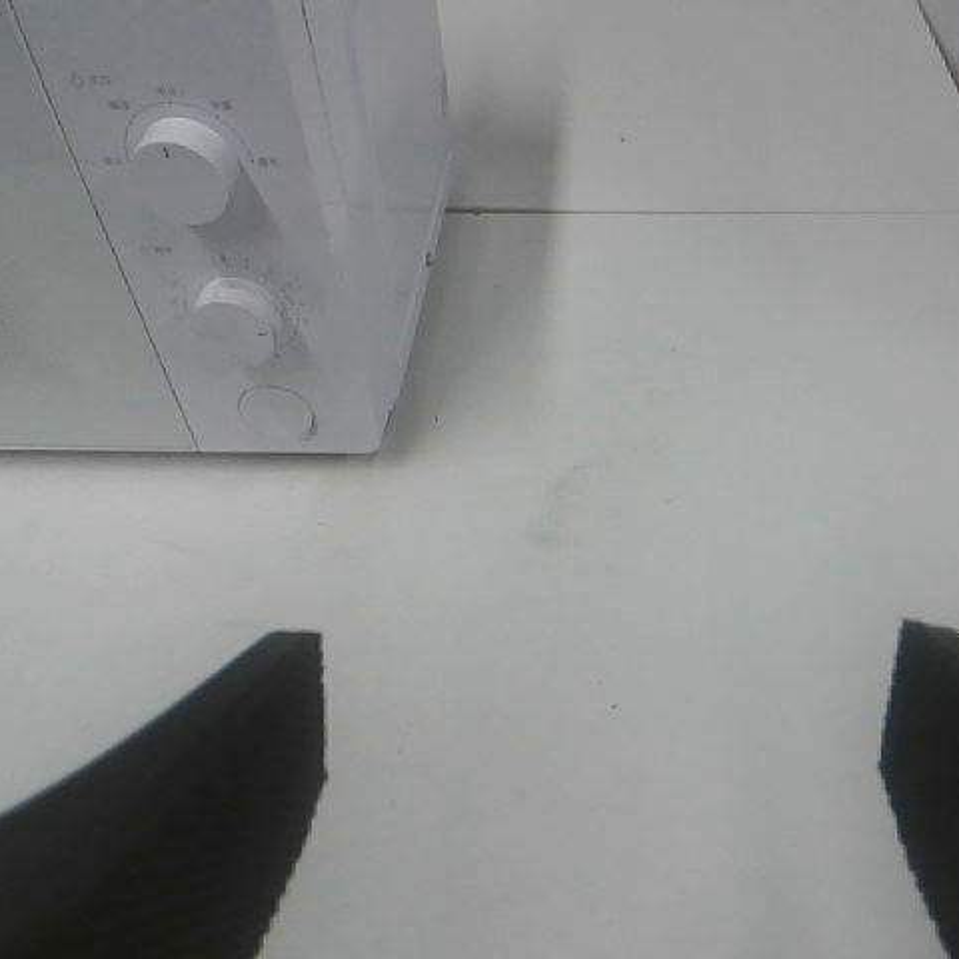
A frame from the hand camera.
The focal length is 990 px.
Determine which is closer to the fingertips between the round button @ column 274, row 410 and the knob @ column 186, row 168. The knob.
